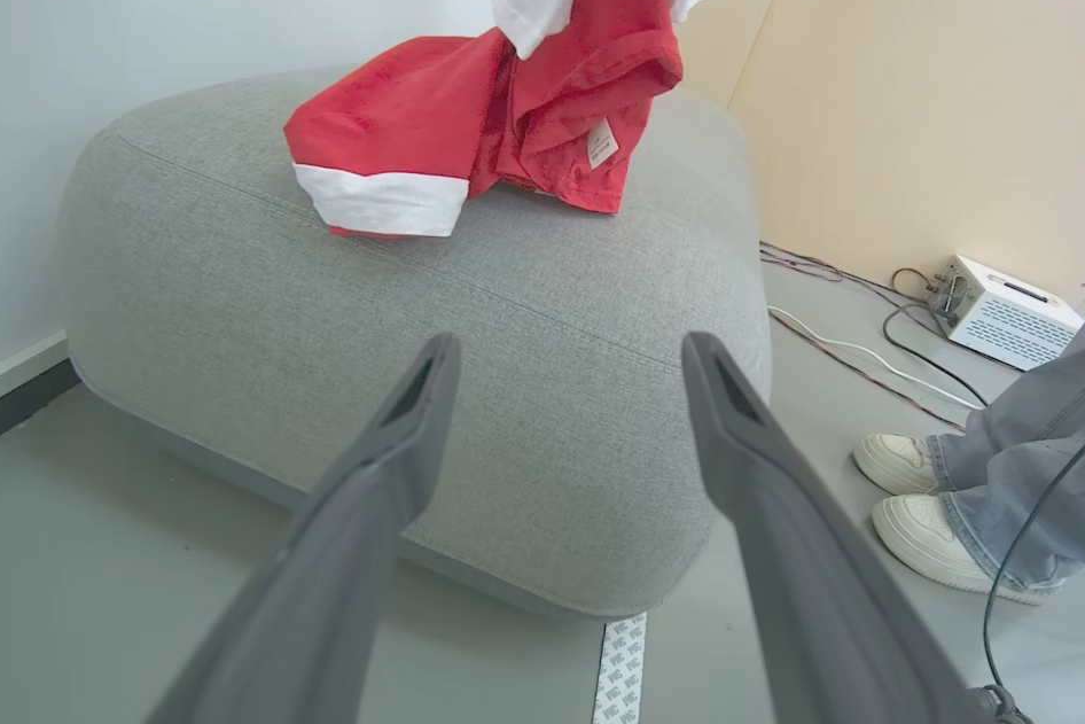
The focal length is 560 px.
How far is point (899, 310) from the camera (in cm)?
148.1
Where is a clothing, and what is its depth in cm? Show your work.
Position in the image: (452, 117)
Edge pixels: (346, 231), (670, 21)
Apparent size = sqrt((670 - 346)^2 + (231 - 21)^2) = 386 px
True size: about 23.8 cm
Depth = focal length * true size / apparent size = 560 * 23.8 / 386 = 34.5 cm
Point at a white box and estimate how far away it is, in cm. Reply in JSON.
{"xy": [1002, 318], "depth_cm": 133.6}
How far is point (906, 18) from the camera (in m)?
1.273
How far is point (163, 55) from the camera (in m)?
0.549
